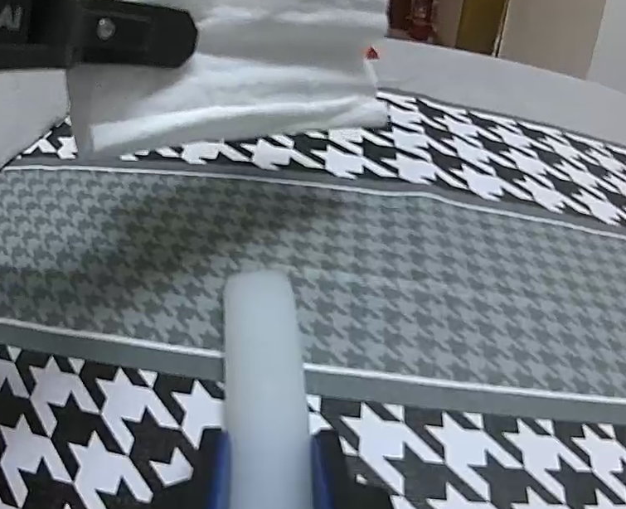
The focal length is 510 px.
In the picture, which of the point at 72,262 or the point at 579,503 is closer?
the point at 579,503

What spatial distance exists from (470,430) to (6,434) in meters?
0.14

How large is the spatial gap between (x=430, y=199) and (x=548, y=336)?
86 millimetres

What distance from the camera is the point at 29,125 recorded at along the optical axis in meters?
0.25

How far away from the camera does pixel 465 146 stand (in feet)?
0.92

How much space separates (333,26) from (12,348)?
15.2 cm

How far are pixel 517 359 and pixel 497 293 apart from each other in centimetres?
3.1

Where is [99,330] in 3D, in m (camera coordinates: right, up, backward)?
(-0.069, -0.024, -0.153)

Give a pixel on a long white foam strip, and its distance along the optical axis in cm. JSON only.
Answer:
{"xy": [264, 365], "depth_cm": 13.5}

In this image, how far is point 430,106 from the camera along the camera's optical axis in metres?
0.32

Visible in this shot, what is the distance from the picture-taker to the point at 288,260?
0.616 ft

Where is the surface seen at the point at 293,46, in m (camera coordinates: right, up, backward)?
(-0.006, 0.070, -0.161)

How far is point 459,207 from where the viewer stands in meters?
0.23

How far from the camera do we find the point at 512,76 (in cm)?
40.8

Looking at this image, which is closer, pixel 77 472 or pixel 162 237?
pixel 77 472

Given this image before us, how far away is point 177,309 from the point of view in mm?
164

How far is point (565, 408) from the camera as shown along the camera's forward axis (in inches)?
5.65

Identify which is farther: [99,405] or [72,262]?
[72,262]
